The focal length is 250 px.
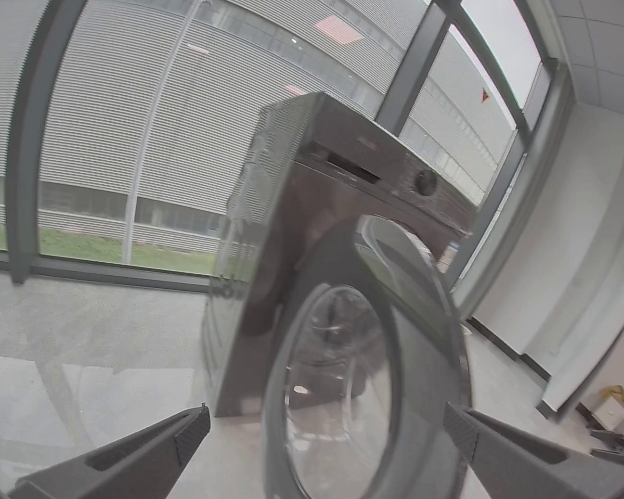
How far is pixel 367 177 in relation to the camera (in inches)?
18.09

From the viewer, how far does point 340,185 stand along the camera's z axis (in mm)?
445

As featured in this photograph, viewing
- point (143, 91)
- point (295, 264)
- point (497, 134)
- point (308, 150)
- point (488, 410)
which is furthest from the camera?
point (497, 134)

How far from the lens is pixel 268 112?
1.908ft

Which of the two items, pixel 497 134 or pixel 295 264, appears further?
pixel 497 134

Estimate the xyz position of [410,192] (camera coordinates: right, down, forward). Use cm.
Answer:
(20.8, -12.4, 50.9)

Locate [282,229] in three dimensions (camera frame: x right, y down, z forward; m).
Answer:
(-0.051, -0.035, 0.441)

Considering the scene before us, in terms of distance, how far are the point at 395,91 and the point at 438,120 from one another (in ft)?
1.335

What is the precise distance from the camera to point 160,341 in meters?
0.785

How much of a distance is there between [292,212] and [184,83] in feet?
2.787

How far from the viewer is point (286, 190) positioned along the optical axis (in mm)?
411

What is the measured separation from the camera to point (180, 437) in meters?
0.068

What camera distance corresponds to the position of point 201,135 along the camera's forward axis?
3.132 ft

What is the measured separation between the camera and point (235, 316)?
19.75 inches

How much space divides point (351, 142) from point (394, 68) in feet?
3.847

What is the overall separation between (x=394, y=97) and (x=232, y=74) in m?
0.787

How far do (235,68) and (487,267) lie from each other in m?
2.415

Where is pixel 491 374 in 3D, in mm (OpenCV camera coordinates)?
(1407, 937, 1523)

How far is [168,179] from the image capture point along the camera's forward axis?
0.966m

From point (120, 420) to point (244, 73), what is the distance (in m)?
1.263

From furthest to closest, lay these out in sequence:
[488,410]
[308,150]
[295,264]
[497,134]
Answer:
[497,134]
[488,410]
[295,264]
[308,150]

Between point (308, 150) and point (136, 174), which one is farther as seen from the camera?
point (136, 174)

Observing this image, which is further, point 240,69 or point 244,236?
point 240,69
